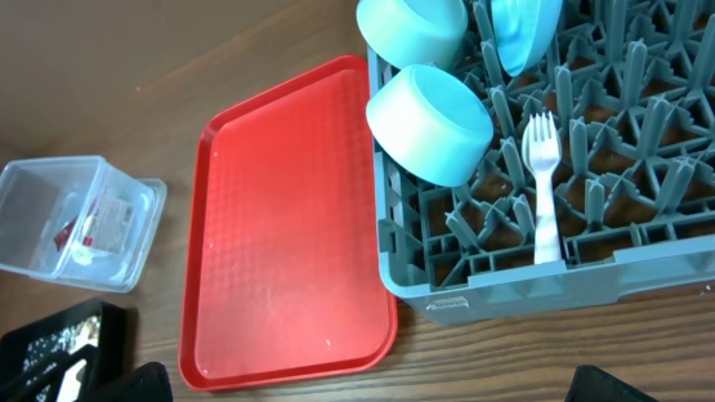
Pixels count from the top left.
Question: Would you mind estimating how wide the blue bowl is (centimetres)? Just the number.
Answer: 10.3

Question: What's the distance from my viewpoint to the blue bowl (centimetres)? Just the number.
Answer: 33.0

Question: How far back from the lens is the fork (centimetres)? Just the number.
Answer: 35.5

